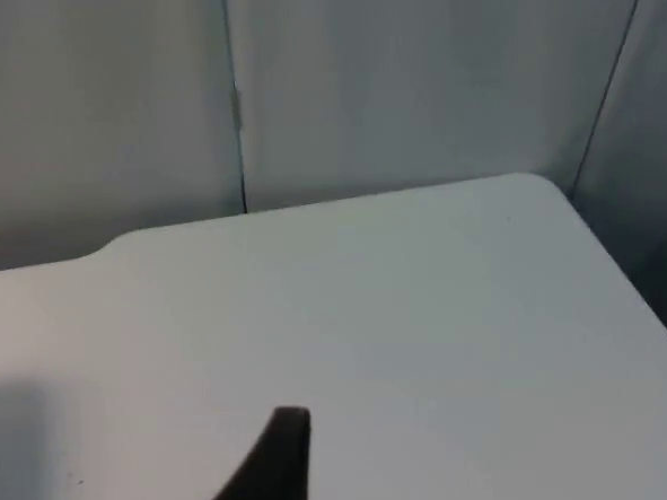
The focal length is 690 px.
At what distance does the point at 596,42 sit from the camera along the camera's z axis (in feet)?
2.347

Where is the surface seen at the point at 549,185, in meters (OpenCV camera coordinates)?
(0.244, -0.073, 0.783)

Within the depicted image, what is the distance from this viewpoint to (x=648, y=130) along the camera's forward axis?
0.766m

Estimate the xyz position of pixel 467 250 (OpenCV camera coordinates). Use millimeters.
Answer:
(137, 0, 701)

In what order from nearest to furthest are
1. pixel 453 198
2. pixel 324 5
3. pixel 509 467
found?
pixel 509 467
pixel 324 5
pixel 453 198

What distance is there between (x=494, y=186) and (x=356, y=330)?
0.271 metres

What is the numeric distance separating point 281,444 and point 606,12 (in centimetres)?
70.6

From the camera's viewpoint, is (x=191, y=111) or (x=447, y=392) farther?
(x=191, y=111)

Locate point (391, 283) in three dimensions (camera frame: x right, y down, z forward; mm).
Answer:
(56, 33, 665)

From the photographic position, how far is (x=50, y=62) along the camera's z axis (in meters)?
0.619

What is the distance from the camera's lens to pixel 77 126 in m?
0.667

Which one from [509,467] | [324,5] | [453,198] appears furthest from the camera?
[453,198]

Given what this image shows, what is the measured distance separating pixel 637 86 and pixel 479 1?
0.214 metres

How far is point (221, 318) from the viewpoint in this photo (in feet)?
2.063

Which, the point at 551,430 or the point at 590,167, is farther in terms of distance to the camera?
the point at 590,167

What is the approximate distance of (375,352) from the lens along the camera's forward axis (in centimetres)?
60.0

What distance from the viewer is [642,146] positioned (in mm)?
780

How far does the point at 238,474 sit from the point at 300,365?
50.4 cm

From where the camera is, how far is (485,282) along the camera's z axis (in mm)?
667

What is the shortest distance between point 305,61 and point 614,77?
340 mm

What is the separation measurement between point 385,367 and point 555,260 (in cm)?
22.5

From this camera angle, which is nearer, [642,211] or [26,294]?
[26,294]

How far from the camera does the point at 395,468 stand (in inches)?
20.25
